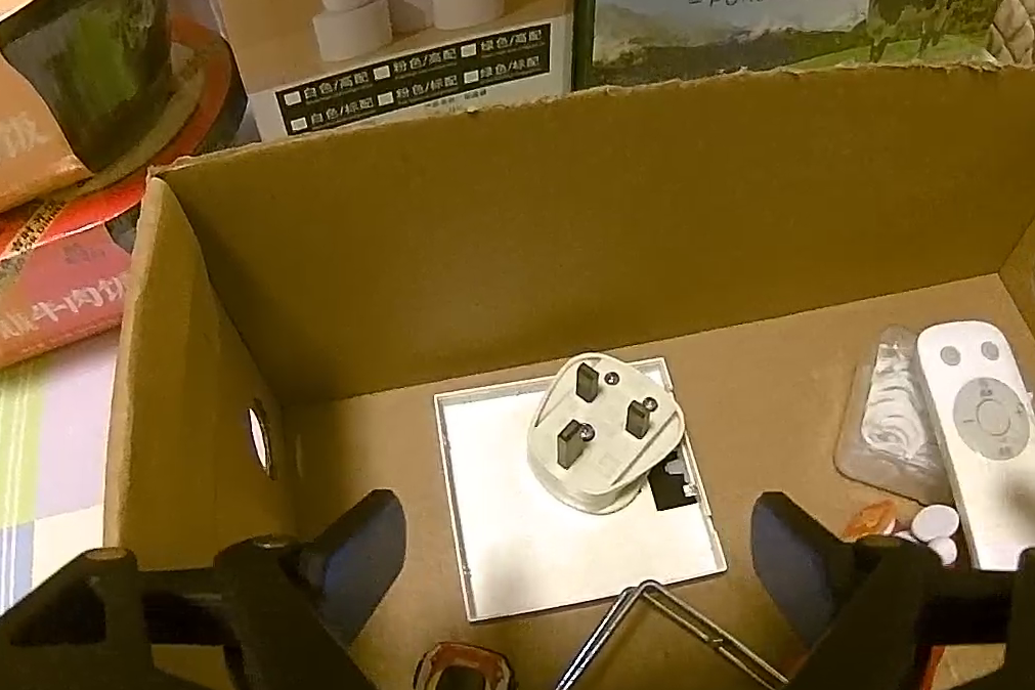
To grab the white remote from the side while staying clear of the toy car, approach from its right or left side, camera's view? right
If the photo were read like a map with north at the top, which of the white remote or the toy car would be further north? the white remote
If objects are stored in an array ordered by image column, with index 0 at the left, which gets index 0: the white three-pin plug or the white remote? the white three-pin plug
